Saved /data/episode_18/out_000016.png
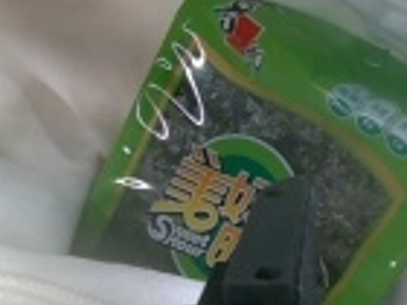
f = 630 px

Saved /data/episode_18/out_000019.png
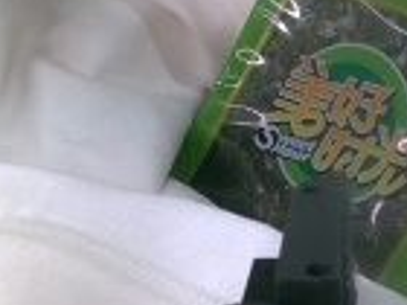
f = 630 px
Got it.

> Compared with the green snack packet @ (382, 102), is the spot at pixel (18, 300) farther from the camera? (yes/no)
no
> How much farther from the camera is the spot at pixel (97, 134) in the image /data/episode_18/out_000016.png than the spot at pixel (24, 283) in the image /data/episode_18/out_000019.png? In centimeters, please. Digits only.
8.5
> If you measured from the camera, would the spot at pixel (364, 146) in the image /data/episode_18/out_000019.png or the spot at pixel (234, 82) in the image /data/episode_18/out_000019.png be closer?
spot at pixel (364, 146) in the image /data/episode_18/out_000019.png
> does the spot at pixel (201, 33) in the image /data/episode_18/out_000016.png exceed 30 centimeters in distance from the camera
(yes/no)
no
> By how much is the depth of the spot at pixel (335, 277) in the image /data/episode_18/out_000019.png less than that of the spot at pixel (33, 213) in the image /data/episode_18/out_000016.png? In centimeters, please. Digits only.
15.0
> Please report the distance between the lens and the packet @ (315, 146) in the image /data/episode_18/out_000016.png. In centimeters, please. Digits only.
17.5
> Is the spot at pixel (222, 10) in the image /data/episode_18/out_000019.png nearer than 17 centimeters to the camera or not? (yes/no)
no
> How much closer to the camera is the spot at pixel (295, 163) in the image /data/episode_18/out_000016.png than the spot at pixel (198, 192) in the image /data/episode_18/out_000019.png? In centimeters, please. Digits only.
4.8
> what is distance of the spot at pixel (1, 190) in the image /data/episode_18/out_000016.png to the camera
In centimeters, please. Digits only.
22.3
